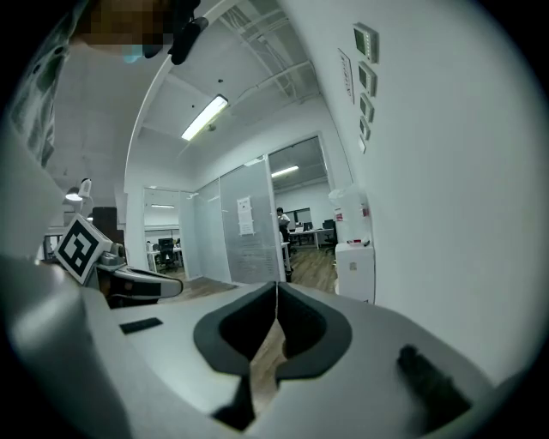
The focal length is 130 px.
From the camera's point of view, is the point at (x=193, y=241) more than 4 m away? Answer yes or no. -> No
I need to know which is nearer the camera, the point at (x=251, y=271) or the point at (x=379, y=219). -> The point at (x=379, y=219)
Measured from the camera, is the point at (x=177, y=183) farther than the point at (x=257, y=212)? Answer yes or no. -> Yes
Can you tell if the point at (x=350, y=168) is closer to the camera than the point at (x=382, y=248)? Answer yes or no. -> No
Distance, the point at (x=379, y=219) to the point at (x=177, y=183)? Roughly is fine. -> About 4.1 m
